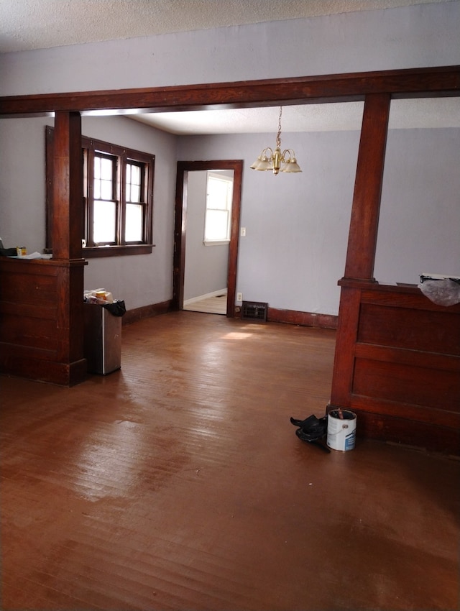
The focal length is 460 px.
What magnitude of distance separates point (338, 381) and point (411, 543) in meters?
1.24

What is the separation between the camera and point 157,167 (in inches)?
265

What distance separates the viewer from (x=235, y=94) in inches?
126

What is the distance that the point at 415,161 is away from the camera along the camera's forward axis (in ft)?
19.3

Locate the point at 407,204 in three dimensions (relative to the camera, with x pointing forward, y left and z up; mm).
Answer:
(5969, -2303, 1313)

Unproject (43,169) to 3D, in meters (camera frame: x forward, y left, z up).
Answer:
(4.71, 1.91, 1.40)

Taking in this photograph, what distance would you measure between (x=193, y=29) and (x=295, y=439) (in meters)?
2.97

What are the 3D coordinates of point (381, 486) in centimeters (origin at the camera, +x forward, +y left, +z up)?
(263, -87, -104)

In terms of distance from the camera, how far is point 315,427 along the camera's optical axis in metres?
3.17

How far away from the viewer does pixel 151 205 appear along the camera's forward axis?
6660 millimetres

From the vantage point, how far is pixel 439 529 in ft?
7.45

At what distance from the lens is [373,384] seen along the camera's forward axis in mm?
3162

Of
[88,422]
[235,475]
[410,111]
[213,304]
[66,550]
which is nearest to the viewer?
[66,550]

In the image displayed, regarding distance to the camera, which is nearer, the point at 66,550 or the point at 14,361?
the point at 66,550

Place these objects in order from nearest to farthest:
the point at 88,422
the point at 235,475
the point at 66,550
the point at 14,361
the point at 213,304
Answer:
the point at 66,550 < the point at 235,475 < the point at 88,422 < the point at 14,361 < the point at 213,304

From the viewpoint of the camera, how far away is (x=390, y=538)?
2.18 m

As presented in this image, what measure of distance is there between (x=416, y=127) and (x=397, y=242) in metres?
1.45

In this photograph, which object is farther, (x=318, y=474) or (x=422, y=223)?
(x=422, y=223)

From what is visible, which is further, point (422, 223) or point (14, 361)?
point (422, 223)

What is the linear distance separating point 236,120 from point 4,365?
12.9 ft

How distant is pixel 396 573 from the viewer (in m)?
1.95

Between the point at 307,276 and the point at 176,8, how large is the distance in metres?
4.33

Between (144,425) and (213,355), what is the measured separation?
1.87m
